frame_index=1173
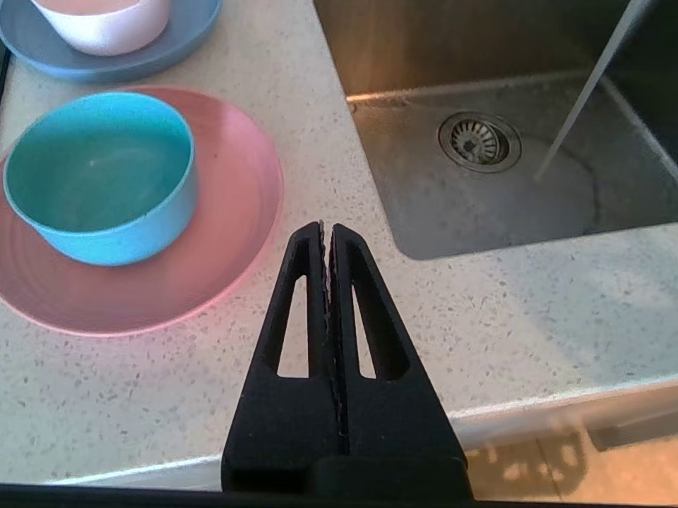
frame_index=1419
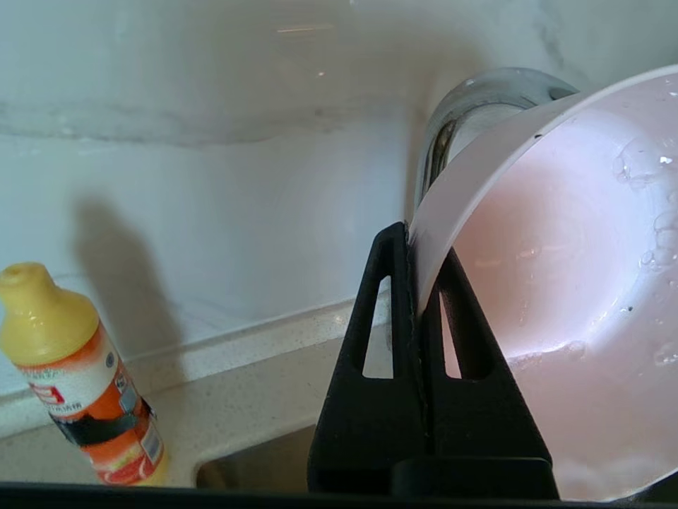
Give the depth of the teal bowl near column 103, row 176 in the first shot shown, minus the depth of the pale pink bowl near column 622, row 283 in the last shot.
0.153 m.

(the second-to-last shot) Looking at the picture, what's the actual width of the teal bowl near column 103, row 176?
0.115 m.

